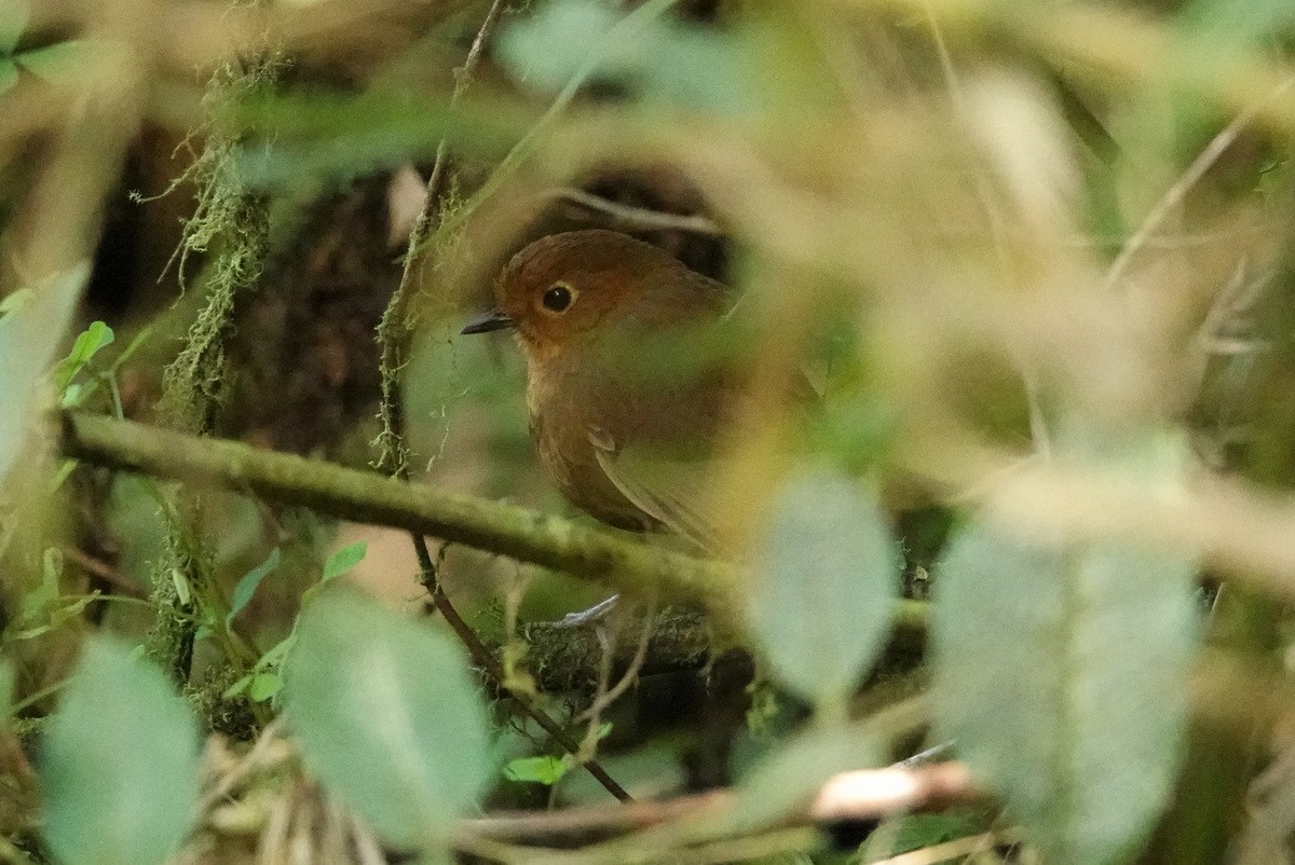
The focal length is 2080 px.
A gripper closing on the thin twig at pixel (500, 672) needs an opening of about 0.004 m.
Along the camera's viewing axis, the thin twig at pixel (500, 672) is 0.564 m out.
